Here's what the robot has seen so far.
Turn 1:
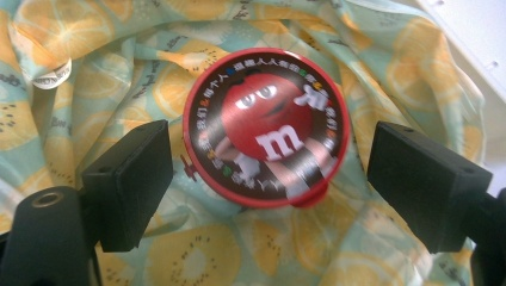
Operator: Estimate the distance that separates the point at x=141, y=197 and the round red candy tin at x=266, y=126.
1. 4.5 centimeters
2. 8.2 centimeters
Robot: 1.
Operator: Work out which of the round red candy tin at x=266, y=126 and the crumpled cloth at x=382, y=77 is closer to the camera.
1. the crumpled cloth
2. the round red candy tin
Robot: 2.
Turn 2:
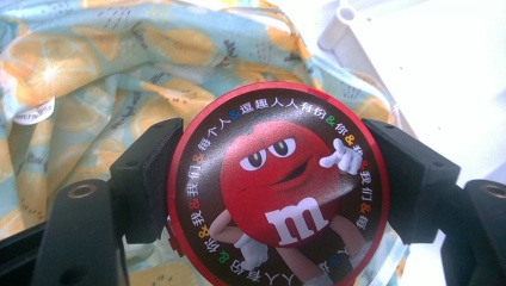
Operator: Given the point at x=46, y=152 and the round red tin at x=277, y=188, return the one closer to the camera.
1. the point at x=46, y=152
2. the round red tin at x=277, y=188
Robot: 2.
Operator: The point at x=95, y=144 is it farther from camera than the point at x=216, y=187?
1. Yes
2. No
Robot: 1.
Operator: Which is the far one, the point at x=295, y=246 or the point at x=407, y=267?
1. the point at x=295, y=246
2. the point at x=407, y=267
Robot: 2.
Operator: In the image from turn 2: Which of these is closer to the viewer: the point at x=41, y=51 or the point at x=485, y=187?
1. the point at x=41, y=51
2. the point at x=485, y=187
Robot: 2.
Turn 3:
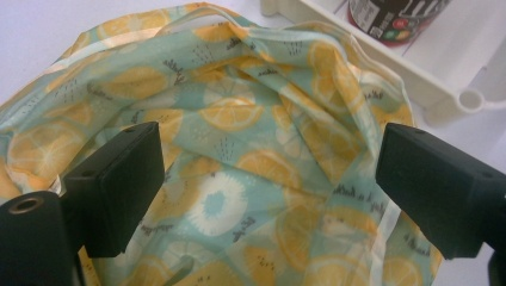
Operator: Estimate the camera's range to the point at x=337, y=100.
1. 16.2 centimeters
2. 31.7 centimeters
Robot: 1.
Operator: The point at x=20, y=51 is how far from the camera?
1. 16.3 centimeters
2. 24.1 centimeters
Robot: 2.
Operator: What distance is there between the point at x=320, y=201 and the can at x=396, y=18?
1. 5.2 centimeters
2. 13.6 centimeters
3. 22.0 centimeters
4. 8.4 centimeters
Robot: 2.
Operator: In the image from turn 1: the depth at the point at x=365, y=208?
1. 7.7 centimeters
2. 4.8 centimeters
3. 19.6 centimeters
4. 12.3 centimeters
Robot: 4.
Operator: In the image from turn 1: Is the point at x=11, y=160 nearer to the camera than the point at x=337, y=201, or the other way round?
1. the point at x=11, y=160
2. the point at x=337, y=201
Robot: 1.
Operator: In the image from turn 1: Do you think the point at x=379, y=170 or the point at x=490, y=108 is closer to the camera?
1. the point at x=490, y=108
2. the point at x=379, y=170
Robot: 2.
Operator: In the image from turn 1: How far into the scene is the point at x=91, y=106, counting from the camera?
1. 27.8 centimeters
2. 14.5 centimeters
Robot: 2.
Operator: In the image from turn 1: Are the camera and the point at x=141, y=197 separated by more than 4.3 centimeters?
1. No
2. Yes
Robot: 2.
